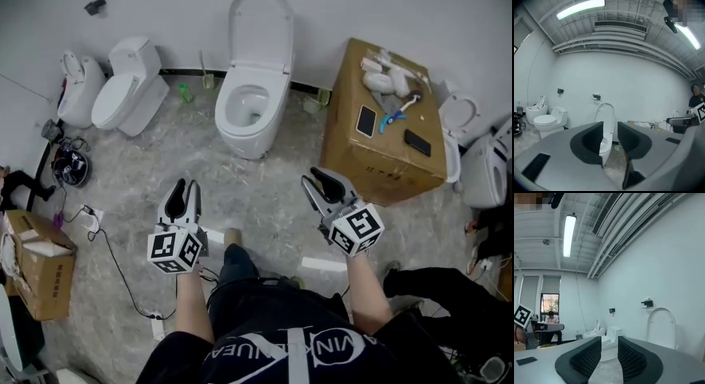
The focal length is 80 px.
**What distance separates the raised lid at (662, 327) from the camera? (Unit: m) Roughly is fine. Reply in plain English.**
It's 0.7 m away.

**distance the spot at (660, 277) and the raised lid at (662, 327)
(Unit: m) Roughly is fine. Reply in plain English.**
roughly 0.7 m

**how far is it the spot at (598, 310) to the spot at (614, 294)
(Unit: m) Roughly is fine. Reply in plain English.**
Approximately 1.2 m.

